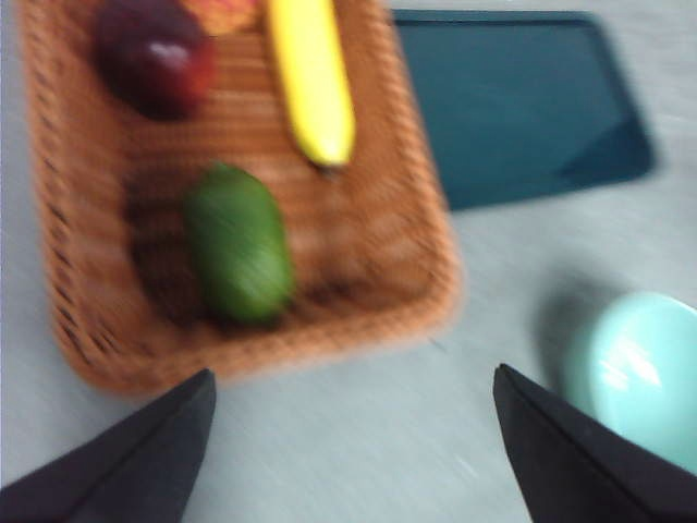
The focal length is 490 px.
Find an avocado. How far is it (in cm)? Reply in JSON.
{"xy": [237, 243], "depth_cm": 23.8}
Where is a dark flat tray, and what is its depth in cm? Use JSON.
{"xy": [512, 104], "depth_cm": 39.8}
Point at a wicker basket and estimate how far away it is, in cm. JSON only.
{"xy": [425, 274], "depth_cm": 27.9}
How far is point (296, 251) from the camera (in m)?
0.305
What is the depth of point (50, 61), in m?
0.235
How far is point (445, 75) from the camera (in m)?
0.385
